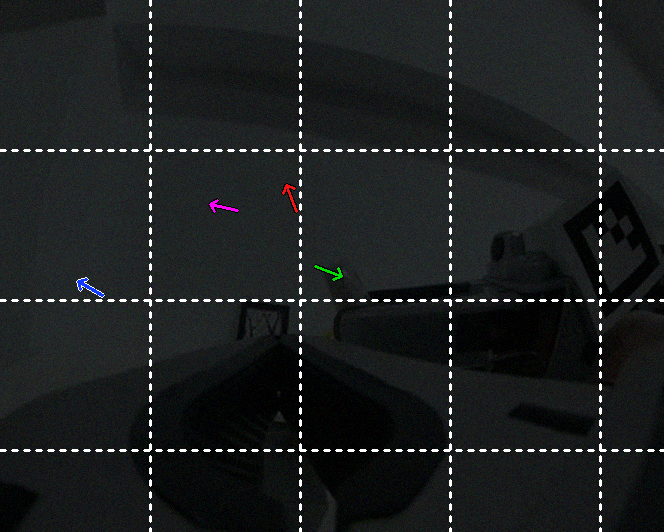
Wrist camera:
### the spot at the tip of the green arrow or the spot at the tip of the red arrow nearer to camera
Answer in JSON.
{"answer": "spot at the tip of the green arrow"}

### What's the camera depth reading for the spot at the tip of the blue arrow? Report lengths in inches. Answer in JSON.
{"answer_in": 16.4}

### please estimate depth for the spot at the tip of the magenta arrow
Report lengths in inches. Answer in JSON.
{"answer_in": 21.3}

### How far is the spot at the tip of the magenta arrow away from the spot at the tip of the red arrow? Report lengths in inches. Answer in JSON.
{"answer_in": 7.4}

